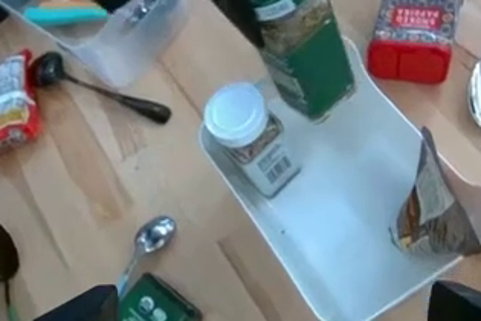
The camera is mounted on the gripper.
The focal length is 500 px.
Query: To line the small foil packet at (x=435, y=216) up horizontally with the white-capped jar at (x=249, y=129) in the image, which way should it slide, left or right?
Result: Left.
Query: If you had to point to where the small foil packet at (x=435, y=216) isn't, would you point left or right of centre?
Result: Left.
